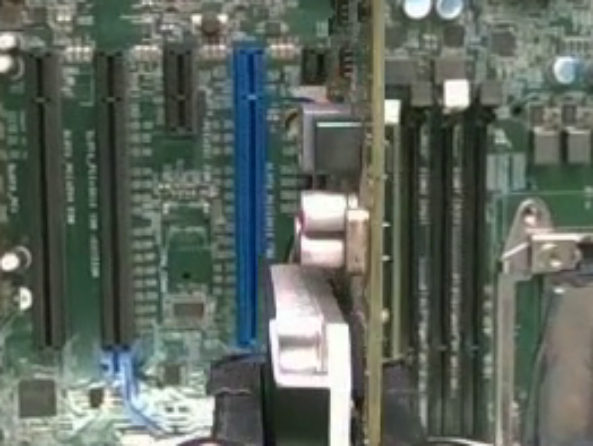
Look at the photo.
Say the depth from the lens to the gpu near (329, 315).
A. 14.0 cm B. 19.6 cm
A
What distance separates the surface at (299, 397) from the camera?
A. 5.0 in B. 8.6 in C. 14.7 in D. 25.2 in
A
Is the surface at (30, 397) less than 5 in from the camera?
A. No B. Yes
A
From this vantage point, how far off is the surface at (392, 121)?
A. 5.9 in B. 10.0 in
B
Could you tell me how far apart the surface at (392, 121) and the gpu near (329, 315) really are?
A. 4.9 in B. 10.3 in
A
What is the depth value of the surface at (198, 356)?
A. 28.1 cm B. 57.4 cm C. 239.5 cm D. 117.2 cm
A
